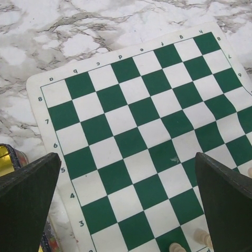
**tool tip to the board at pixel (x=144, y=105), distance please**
I estimate 7.9 inches.

